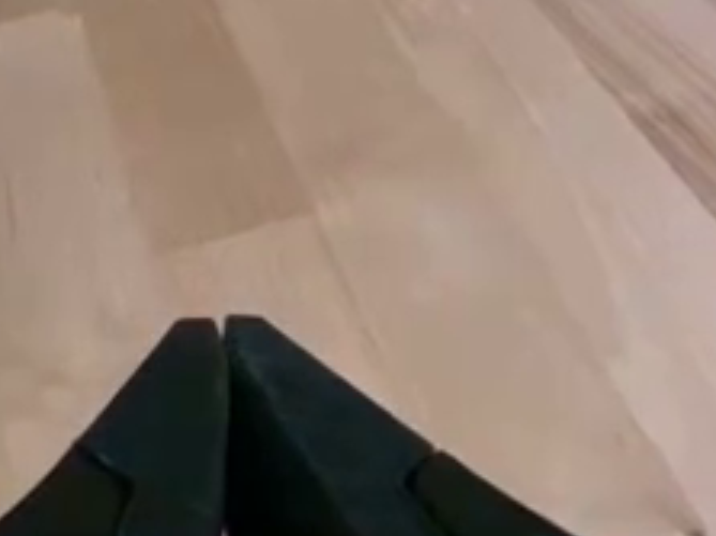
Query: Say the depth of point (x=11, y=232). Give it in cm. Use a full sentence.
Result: The depth of point (x=11, y=232) is 29.6 centimeters.
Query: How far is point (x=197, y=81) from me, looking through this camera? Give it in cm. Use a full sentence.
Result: Point (x=197, y=81) sits 33.6 centimeters from the camera.
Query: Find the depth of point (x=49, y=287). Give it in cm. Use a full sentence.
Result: The camera sees point (x=49, y=287) at a depth of 28.4 centimeters.
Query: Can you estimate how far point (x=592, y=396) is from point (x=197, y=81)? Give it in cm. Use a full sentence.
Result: Measured point to point, point (x=197, y=81) and point (x=592, y=396) are 15.7 centimeters apart.
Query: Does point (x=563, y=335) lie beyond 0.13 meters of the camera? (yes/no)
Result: yes
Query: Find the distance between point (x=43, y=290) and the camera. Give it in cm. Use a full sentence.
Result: The estimated depth of point (x=43, y=290) from the camera is 28.3 centimeters.
